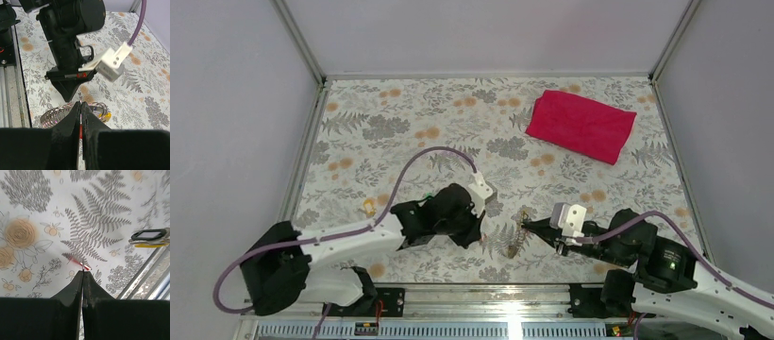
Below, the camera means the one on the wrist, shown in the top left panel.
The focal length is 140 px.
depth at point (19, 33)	52 cm
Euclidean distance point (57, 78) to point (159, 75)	50 cm
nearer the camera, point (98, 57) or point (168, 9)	point (98, 57)
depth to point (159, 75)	61 cm
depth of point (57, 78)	29 cm
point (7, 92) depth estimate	39 cm
